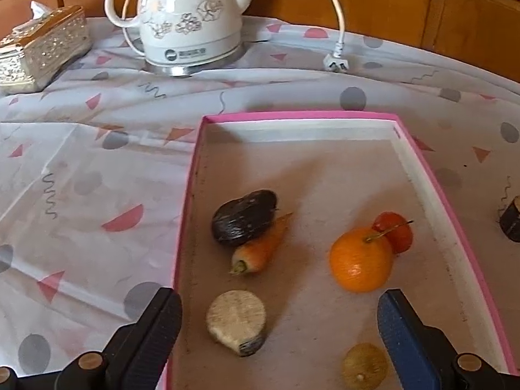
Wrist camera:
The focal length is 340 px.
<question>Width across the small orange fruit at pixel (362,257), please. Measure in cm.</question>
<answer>About 4.0 centimetres.</answer>
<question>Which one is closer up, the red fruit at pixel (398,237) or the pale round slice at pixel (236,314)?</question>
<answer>It looks like the pale round slice is nearer.</answer>
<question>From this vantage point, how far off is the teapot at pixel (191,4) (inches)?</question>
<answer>About 14.3 inches from the camera.</answer>
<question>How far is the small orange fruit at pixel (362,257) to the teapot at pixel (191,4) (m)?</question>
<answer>Around 0.364 metres, point to point.</answer>
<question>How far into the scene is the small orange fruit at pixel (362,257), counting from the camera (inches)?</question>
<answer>It's 7.6 inches away.</answer>
